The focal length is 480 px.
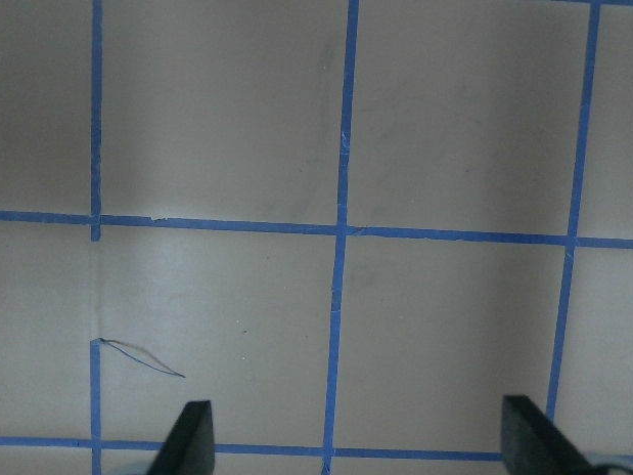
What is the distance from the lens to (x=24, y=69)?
45.5cm

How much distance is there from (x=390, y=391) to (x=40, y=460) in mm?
380

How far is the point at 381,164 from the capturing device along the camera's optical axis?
473 millimetres

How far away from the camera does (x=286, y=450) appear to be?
50.9 cm

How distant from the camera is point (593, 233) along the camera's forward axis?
487 millimetres

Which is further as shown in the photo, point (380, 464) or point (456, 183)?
point (380, 464)

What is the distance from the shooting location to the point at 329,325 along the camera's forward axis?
493 millimetres

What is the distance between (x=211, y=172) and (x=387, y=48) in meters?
0.209

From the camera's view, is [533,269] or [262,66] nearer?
[262,66]

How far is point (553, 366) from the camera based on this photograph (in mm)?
504

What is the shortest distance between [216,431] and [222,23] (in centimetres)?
41.4

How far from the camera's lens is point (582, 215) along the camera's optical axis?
48.4 cm

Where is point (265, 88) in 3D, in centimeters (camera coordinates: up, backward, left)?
(14.4, -46.2, 5.0)

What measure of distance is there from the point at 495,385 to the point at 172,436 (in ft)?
1.499

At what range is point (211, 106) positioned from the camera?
463 millimetres

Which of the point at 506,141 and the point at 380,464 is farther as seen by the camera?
the point at 380,464

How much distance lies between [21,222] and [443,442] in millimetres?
492

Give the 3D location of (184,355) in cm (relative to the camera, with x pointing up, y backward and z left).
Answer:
(-12.3, -49.4, 13.7)

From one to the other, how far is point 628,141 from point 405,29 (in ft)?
0.826

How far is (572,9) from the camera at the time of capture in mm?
458

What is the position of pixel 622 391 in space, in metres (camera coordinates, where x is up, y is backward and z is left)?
(-0.166, -0.509, -0.330)
